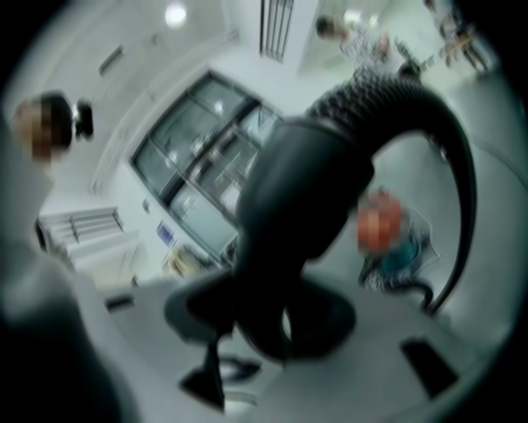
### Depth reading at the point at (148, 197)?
2.38 m, roughly.

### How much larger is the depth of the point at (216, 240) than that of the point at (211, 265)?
0.65 m.

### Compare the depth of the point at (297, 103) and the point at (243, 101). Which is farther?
Looks like the point at (243, 101).

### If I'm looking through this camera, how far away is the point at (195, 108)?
Depth: 2.64 m.

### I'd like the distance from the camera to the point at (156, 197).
Approximately 2.59 m.

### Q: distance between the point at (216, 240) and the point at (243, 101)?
Straight line: 3.60 m.

